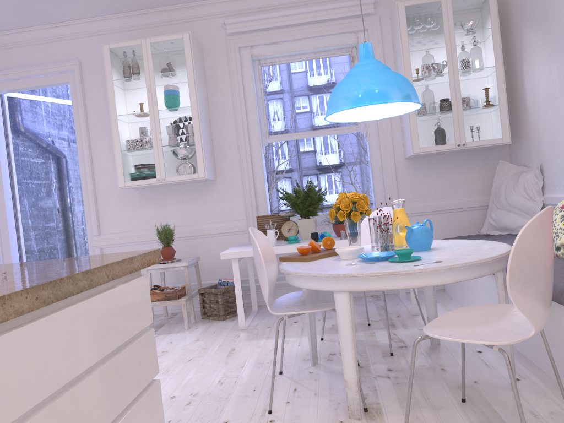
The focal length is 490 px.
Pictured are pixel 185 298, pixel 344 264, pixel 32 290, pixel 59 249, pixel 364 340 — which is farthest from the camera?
pixel 59 249

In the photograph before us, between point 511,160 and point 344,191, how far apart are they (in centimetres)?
366

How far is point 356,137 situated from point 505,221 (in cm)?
412

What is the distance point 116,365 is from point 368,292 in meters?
3.60

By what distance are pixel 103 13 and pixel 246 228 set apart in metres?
2.47

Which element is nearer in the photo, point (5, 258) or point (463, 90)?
point (463, 90)

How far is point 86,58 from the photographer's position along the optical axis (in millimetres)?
4820

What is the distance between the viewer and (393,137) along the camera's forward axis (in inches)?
180

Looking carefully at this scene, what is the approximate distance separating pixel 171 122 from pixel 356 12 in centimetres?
196

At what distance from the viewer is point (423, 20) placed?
412cm

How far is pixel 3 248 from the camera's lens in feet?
16.4

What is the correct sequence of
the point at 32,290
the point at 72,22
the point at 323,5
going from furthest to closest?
the point at 72,22
the point at 323,5
the point at 32,290

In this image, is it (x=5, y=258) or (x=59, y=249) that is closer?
(x=5, y=258)

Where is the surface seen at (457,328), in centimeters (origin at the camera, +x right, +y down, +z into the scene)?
(63, 42, 174)

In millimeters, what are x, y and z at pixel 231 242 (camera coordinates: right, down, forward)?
(-489, 296, 4736)

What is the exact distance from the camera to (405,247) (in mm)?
2661

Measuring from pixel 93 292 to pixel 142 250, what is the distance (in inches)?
15.8

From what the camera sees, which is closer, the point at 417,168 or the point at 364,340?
the point at 364,340

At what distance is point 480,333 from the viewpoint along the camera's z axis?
5.47 ft

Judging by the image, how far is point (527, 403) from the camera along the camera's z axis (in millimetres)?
2044

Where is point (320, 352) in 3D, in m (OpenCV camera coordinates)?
(0.24, 0.87, 3.03)

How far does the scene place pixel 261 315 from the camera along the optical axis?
4226mm

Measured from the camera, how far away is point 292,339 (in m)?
3.38
